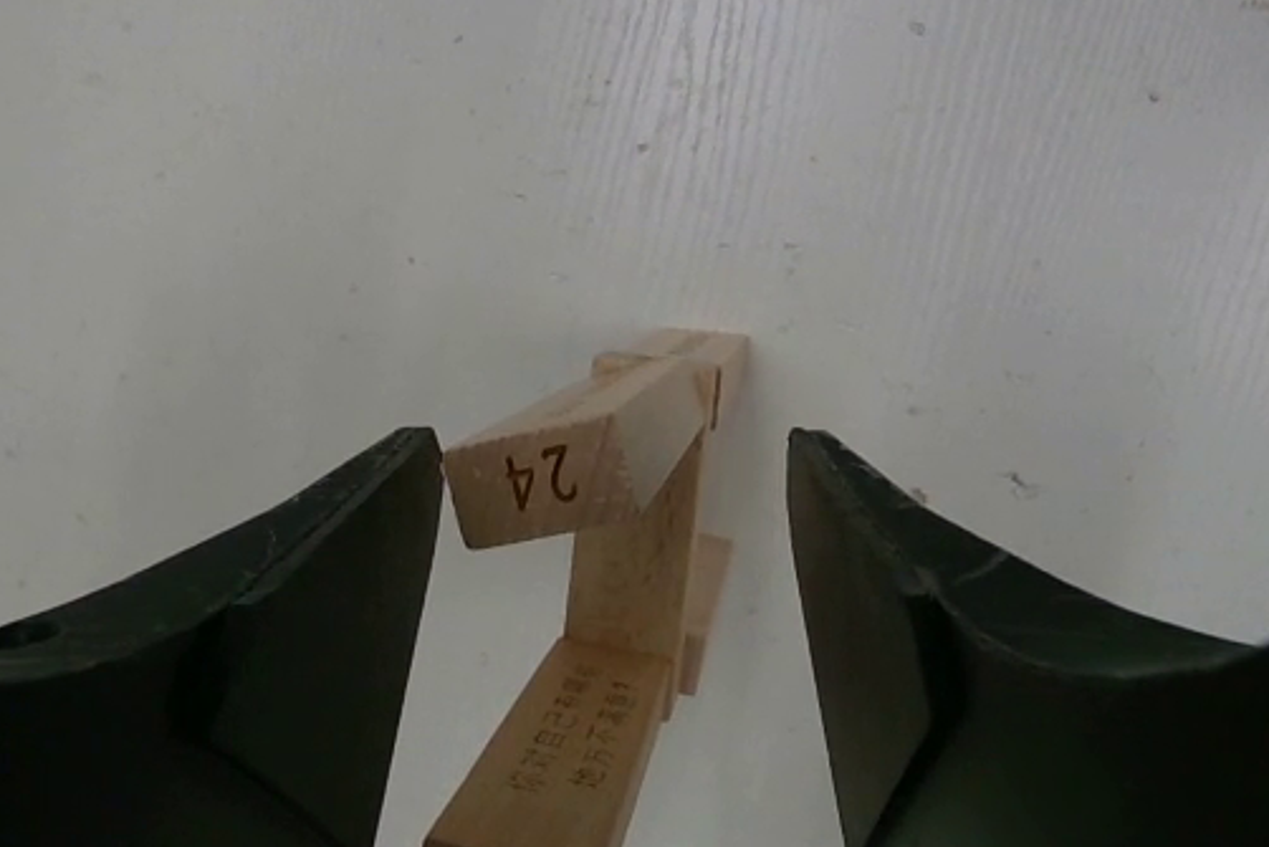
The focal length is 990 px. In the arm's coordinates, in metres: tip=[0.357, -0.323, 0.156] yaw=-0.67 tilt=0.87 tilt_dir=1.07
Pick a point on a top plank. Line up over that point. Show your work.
Top plank: at (577, 461)
Where the gripper would land: (605, 450)
Gap right in the image: about 0.002 m
Gap up in the image: about 0.002 m
Image right, in the arm's axes = (cos(yaw), sin(yaw)) = (cos(-0.67), sin(-0.67)) = (0.784, -0.621)
Image up, in the arm's axes = (-sin(yaw), cos(yaw)) = (0.621, 0.784)
Move = gap right * image right + gap up * image up = 0.002 * (0.784, -0.621) + 0.002 * (0.621, 0.784) = (0.003, 0.000) m
New position = tip + move = (0.357, -0.323) + (0.003, 0.000) = (0.360, -0.323) m
Distance to move = sqrt(0.003^2 + 0.000^2) = 0.003 m
Lined up already (within 0.02 m)? 0.003 < 0.02, so yes
